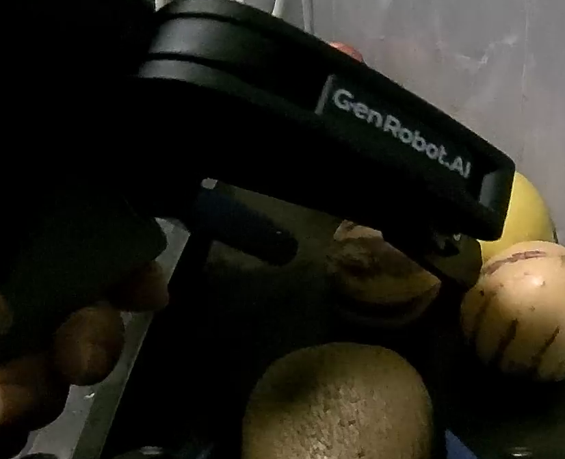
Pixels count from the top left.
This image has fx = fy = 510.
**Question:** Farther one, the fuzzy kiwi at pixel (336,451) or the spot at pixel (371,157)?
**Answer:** fuzzy kiwi at pixel (336,451)

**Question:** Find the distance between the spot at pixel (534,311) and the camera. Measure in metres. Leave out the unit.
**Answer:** 0.150

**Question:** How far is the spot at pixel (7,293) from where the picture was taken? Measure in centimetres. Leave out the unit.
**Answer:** 9.3

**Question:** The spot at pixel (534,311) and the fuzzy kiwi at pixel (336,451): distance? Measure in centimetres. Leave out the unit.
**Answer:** 8.2

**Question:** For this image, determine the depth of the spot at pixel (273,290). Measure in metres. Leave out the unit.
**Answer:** 0.241

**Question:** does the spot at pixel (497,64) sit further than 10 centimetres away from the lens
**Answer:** yep

